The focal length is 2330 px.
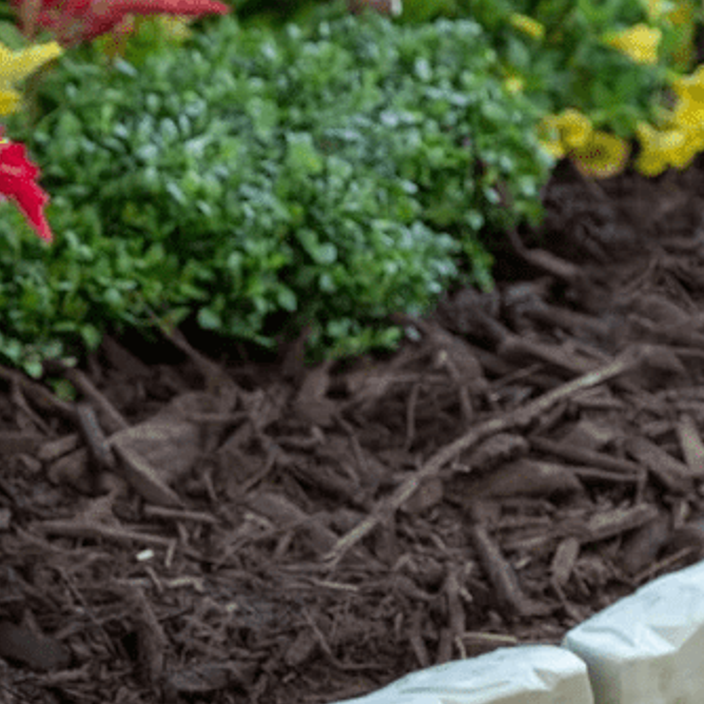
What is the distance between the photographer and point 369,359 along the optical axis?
2.56 meters

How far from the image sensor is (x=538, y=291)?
2727 millimetres

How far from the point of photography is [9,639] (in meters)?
2.08

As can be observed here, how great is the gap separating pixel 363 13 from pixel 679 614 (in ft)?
3.13

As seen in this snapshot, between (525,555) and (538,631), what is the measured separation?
0.11m

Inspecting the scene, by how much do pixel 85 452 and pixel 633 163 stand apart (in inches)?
38.4

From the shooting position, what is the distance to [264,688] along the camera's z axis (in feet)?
6.82

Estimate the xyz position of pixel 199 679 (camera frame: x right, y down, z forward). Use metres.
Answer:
(-0.14, 0.29, 2.06)

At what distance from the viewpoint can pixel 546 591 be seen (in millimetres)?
2248

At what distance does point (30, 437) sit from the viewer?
234cm

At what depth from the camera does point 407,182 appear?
254 centimetres

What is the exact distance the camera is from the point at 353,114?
256 cm

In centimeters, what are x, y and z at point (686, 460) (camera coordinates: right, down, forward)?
(35, 11, 244)

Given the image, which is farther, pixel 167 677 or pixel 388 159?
pixel 388 159

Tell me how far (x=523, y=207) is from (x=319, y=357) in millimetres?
334

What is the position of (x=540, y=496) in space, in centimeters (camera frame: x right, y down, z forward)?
(19, 15, 238)

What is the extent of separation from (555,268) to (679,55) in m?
0.46

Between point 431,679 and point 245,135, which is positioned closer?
point 431,679

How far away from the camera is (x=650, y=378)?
2583 millimetres

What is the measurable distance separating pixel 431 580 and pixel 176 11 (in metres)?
0.66
